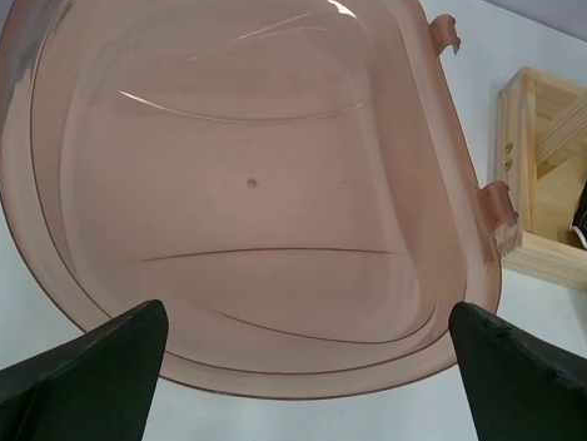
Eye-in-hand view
Question: From this vantage point, how far off is pixel <137, 69>? No need to be exact. Spell it out.
Answer: forty-nine centimetres

Question: Depth reading at pixel <75, 440>? No need to be exact. Spell it out.
Answer: nine centimetres

Question: What's the z-distance of pixel <64, 169> from the camera? No need to be exact. Spell it out.
Answer: forty-three centimetres

Question: how far away is pixel <531, 346> from the camera in this shot
No need to be exact. Spell it out.
Answer: ten centimetres

Question: How far is pixel <567, 435> from where the picture was taken? No need to be exact. Spell it out.
Answer: eight centimetres

Question: distance camera pixel <115, 422>
No need to be exact. Spell it out.
Answer: eleven centimetres

Question: How far into the scene is pixel <449, 420>, counting from the camera? No need to be exact. Spell it out.
Answer: forty centimetres

